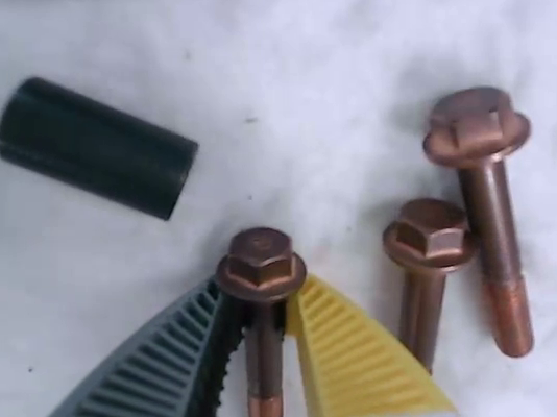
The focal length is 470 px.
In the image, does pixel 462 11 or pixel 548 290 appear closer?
pixel 462 11

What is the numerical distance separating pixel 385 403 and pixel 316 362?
16mm

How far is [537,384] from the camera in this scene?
152mm

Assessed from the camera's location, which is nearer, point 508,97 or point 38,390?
point 508,97

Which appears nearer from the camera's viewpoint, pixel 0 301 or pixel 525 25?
pixel 525 25

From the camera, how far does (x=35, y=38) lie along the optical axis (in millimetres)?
105

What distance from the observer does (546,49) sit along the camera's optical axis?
0.352ft

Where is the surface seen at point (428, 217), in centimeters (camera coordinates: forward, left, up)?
(11.9, -3.8, -0.2)

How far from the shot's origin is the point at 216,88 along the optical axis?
0.364ft

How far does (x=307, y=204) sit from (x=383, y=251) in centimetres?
2.6

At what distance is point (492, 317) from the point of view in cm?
13.7

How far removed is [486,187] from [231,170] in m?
0.063

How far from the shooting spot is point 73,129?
4.13 inches

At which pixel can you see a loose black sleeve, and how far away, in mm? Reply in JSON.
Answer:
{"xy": [96, 149], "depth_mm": 106}

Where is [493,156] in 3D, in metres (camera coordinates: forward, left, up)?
(0.108, -0.049, 0.012)

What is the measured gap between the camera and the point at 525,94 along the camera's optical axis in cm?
11.3

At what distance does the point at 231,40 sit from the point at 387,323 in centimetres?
9.2

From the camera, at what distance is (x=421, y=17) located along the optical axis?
104 mm
